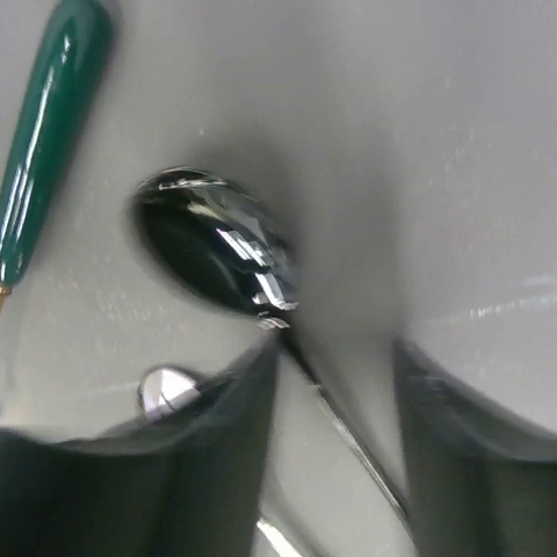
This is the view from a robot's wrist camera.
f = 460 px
Distance from the claw tips to the green-handled utensil is estimated at 10.9 centimetres.
